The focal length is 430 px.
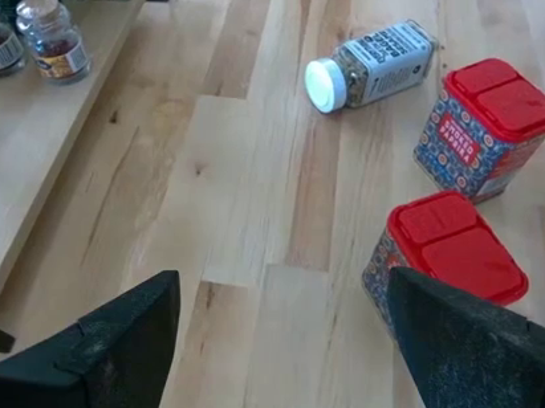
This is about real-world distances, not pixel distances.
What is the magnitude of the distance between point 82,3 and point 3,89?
0.124m

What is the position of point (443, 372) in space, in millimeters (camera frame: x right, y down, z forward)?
(33, 32, 84)

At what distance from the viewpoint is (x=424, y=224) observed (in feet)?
0.762

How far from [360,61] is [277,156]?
104 millimetres

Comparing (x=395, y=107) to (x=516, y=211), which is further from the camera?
(x=395, y=107)

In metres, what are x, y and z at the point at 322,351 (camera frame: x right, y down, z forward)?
(0.032, 0.095, 0.276)

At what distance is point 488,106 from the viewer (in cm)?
28.0

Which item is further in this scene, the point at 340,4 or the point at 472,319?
the point at 340,4

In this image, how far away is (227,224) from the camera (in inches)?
12.76

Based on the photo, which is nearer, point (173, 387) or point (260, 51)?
point (173, 387)

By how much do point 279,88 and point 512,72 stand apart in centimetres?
18.9

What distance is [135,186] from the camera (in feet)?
1.120

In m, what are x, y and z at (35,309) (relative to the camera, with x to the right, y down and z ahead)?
(-0.164, 0.073, 0.283)

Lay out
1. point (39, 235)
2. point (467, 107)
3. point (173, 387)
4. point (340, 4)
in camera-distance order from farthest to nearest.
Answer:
1. point (340, 4)
2. point (39, 235)
3. point (467, 107)
4. point (173, 387)

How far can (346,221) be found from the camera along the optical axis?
0.328 meters

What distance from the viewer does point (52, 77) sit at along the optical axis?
33.3cm

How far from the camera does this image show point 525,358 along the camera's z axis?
0.064m

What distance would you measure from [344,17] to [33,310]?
405mm

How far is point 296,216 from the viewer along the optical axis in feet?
1.082

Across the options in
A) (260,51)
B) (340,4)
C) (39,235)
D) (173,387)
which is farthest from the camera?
(340,4)

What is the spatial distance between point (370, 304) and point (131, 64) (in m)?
0.320

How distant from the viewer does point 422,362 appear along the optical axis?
91 millimetres

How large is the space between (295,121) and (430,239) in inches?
7.47
